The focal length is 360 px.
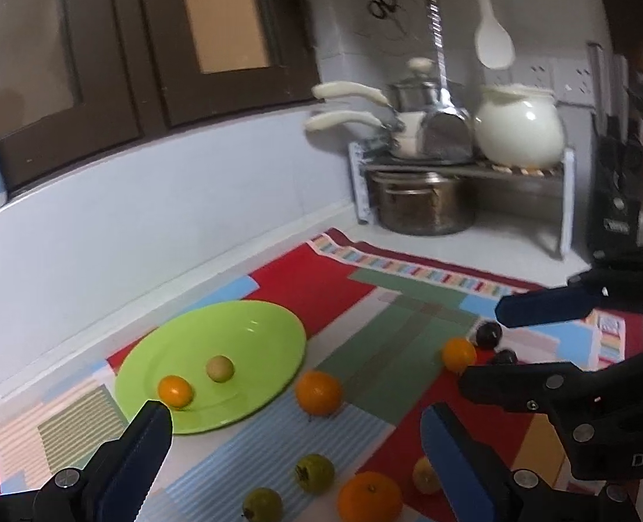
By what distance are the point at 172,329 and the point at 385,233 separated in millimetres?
406

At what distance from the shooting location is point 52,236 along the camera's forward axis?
0.328 metres

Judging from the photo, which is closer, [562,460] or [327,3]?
[562,460]

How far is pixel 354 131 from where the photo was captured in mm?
682

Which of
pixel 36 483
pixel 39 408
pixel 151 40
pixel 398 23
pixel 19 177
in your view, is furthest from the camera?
pixel 398 23

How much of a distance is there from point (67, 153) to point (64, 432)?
1.149 ft

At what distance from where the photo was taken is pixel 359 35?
63.1 centimetres

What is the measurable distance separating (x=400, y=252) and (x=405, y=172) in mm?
139

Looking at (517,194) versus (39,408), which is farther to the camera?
(517,194)

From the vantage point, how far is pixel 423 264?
515mm

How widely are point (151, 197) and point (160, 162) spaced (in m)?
0.047

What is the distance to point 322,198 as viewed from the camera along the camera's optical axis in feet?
2.130

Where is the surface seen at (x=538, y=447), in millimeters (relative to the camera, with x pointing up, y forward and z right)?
(-133, 208, 169)

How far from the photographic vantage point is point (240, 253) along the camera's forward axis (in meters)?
0.529

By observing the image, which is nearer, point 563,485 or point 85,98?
point 563,485

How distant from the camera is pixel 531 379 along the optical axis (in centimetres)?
10.6

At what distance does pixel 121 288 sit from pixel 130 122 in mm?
238

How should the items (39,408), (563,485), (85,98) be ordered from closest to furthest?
1. (563,485)
2. (39,408)
3. (85,98)

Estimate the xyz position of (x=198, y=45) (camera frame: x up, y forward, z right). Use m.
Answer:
(0.361, 0.486, -0.190)

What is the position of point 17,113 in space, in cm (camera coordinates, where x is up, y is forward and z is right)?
(21.6, 31.6, -39.1)

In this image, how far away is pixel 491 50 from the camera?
0.483 metres

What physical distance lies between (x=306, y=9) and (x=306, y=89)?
188 millimetres

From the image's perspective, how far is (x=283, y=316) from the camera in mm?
404
